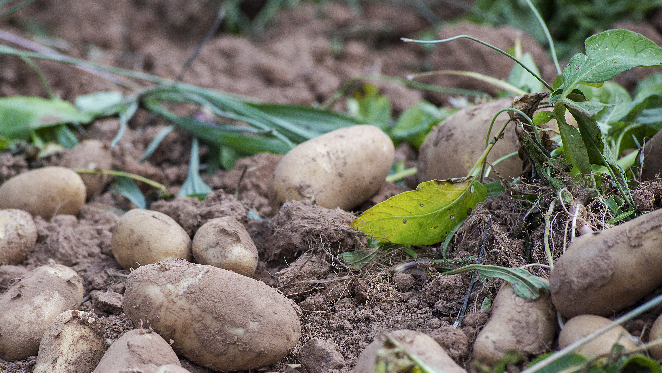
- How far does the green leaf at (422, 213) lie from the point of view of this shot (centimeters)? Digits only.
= 43.4
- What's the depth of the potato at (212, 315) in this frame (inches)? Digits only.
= 15.6
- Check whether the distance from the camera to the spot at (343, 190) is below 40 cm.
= No.
